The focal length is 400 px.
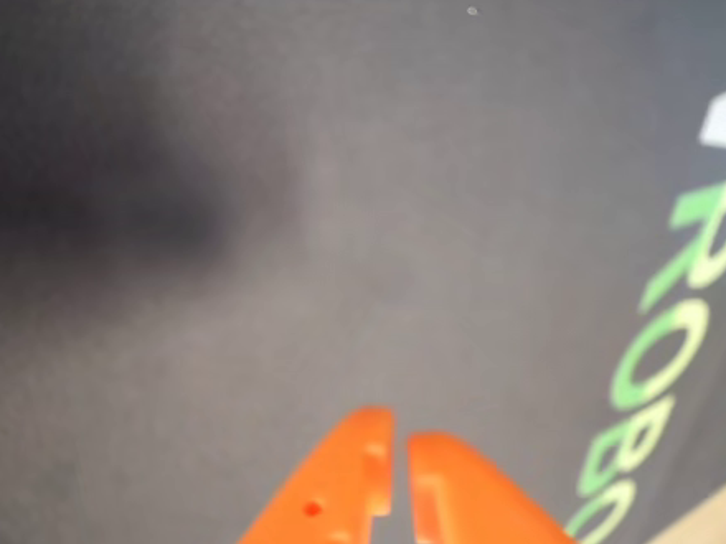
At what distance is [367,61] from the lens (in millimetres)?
125

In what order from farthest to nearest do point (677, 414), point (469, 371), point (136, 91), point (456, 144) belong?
point (677, 414) > point (469, 371) > point (456, 144) > point (136, 91)

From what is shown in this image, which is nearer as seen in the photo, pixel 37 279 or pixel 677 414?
pixel 37 279

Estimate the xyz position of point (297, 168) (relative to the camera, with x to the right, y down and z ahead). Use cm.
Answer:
(-2.1, -3.3, 13.0)

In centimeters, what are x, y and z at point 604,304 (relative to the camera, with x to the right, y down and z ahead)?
(14.2, 1.9, 23.4)

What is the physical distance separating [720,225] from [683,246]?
0.034 meters

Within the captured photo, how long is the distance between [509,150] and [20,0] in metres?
0.153

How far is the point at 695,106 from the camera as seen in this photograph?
7.76 inches

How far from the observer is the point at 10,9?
0.295 ft

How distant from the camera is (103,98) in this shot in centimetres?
10.3

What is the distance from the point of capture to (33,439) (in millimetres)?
132

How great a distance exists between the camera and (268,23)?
0.363 ft

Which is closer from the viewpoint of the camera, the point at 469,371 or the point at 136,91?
the point at 136,91

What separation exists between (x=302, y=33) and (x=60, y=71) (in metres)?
0.061

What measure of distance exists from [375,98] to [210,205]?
0.205ft

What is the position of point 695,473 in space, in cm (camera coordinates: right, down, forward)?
(35.2, 21.4, 42.0)

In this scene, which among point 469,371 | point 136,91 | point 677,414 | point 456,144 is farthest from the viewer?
point 677,414

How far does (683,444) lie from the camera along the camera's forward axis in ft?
1.222

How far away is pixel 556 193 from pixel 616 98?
0.158 feet

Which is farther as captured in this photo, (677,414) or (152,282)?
(677,414)

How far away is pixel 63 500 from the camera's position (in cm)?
14.5

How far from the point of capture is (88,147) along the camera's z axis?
0.349 feet

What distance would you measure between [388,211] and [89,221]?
9.2cm
